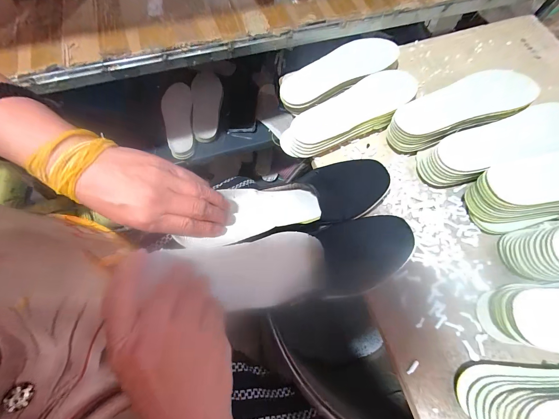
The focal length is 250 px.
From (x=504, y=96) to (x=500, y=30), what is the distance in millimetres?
245

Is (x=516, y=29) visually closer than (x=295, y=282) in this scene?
No

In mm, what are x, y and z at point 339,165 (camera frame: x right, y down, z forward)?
(94, -68, 382)

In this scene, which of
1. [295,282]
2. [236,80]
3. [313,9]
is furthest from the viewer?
[236,80]

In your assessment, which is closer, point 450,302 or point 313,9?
point 450,302

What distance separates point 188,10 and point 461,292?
26.18 inches

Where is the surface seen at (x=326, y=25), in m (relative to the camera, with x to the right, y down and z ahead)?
(0.083, -0.327, 0.435)

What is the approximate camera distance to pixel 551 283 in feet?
0.99

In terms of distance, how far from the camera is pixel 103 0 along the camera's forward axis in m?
0.46

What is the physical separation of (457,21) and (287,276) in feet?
2.04

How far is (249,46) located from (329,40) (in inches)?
6.09

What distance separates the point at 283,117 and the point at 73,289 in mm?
619

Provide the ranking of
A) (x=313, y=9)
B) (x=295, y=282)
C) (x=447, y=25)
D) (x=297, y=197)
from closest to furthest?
(x=295, y=282) < (x=297, y=197) < (x=313, y=9) < (x=447, y=25)

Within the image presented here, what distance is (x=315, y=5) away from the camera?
440mm

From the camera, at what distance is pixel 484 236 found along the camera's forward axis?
0.37 m

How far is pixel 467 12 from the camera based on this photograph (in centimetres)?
48.7

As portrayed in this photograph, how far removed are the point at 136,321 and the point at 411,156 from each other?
0.45m

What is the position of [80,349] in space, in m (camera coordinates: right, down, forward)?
(-0.132, 0.093, 0.163)

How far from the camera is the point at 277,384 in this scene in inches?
16.84

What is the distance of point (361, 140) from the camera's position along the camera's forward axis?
1.457ft

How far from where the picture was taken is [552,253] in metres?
0.30

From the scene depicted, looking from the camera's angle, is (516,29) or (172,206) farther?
(516,29)

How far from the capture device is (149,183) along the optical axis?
0.21 m
